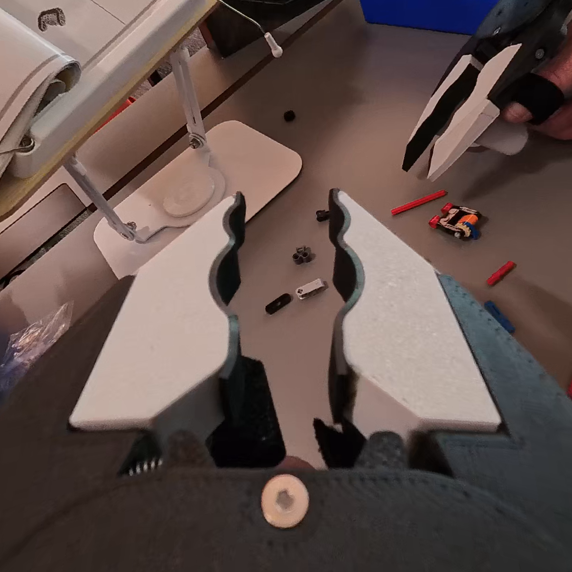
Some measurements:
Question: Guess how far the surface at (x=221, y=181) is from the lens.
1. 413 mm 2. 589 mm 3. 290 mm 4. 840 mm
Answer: 1

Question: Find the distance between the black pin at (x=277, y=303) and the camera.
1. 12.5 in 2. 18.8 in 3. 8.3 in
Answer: 1

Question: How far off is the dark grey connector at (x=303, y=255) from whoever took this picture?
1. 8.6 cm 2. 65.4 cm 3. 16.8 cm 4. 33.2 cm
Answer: 4

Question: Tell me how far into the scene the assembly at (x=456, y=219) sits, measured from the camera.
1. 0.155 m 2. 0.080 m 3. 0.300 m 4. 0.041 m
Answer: 3

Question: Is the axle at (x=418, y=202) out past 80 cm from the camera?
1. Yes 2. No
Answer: 2

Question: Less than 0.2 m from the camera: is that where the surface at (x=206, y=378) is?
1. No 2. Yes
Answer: 2

